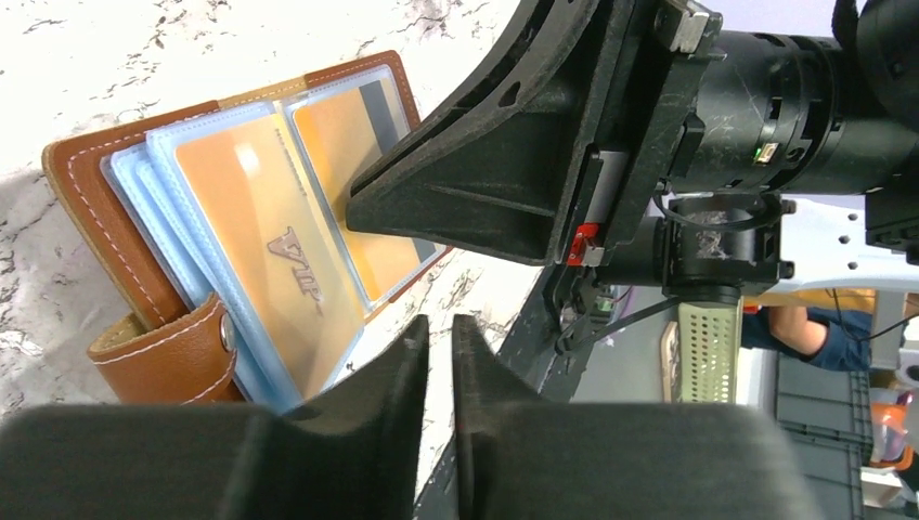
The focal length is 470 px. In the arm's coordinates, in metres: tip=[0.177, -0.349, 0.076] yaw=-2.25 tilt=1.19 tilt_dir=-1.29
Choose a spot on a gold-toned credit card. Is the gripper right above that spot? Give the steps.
Gold-toned credit card: pixel (244, 172)
Going straight down, the gripper lands at: (337, 314)
Offset right in the picture ≈ -0.040 m
Offset up in the picture ≈ 0.048 m
Picture right, in the arm's axes = (cos(yaw), sin(yaw)) = (cos(-2.25), sin(-2.25)) = (-0.628, -0.778)
Picture up, in the arm's axes = (-sin(yaw), cos(yaw)) = (0.778, -0.628)
Move = offset right × picture right + offset up × picture up = -0.040 × (-0.628, -0.778) + 0.048 × (0.778, -0.628) = (0.062, 0.001) m
New position = tip + move = (0.177, -0.349) + (0.062, 0.001) = (0.239, -0.348) m
Distance to move = √(0.062² + 0.001²) = 0.062 m
Lined up (within 0.02 m)? 0.062 ≥ 0.02, so no
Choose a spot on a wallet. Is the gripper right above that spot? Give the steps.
Wallet: pixel (164, 186)
Going straight down, the gripper lands at: (337, 314)
Offset right in the picture ≈ -0.065 m
Offset up in the picture ≈ 0.039 m
Picture right, in the arm's axes = (cos(yaw), sin(yaw)) = (cos(-2.25), sin(-2.25)) = (-0.628, -0.778)
Picture up, in the arm's axes = (-sin(yaw), cos(yaw)) = (0.778, -0.628)
Move = offset right × picture right + offset up × picture up = -0.065 × (-0.628, -0.778) + 0.039 × (0.778, -0.628) = (0.071, 0.026) m
New position = tip + move = (0.177, -0.349) + (0.071, 0.026) = (0.248, -0.323) m
Distance to move = √(0.071² + 0.026²) = 0.076 m
Lined up (within 0.02 m)? 0.076 ≥ 0.02, so no
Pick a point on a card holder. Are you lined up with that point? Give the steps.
Card holder: pixel (167, 354)
Going straight down, the gripper lands at: (337, 314)
Offset right in the picture ≈ -0.070 m
Offset up in the picture ≈ 0.000 m
Picture right, in the arm's axes = (cos(yaw), sin(yaw)) = (cos(-2.25), sin(-2.25)) = (-0.628, -0.778)
Picture up, in the arm's axes = (-sin(yaw), cos(yaw)) = (0.778, -0.628)
Move = offset right × picture right + offset up × picture up = -0.070 × (-0.628, -0.778) + 0.000 × (0.778, -0.628) = (0.044, 0.054) m
New position = tip + move = (0.177, -0.349) + (0.044, 0.054) = (0.221, -0.295) m
Distance to move = √(0.044² + 0.054²) = 0.070 m
Lined up (within 0.02 m)? 0.070 ≥ 0.02, so no
